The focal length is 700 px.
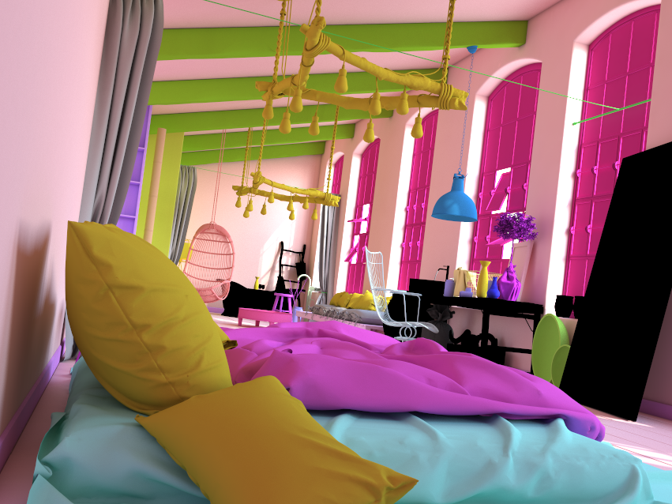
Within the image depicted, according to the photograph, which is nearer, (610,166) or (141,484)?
(141,484)

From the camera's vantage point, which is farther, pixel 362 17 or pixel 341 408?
pixel 362 17

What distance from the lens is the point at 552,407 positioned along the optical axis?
288 centimetres

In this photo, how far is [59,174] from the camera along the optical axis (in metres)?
2.94

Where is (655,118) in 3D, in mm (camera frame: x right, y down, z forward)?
(2748, -1149, 5996)

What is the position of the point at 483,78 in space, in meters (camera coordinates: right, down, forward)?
(1.91, -2.24, 9.10)

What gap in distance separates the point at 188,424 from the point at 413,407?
909 millimetres

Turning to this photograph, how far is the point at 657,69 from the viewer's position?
606 centimetres

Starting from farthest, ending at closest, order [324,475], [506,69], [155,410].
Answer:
1. [506,69]
2. [155,410]
3. [324,475]

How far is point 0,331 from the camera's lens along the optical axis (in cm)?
180

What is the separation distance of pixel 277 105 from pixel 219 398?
978 cm

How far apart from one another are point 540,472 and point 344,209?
11745 millimetres

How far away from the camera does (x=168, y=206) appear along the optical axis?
11836 mm

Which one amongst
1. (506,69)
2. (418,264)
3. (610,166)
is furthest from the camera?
(418,264)

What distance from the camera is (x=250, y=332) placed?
11.0 feet

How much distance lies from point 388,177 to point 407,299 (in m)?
3.64

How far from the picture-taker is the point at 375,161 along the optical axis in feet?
43.5

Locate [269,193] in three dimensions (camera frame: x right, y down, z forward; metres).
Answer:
(-1.11, -0.97, 11.81)

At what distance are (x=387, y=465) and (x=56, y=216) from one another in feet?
5.99

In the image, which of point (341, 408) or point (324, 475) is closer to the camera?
point (324, 475)

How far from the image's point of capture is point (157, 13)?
17.4 ft

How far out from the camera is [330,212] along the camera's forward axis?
14118 millimetres

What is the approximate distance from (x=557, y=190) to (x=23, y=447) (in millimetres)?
6021
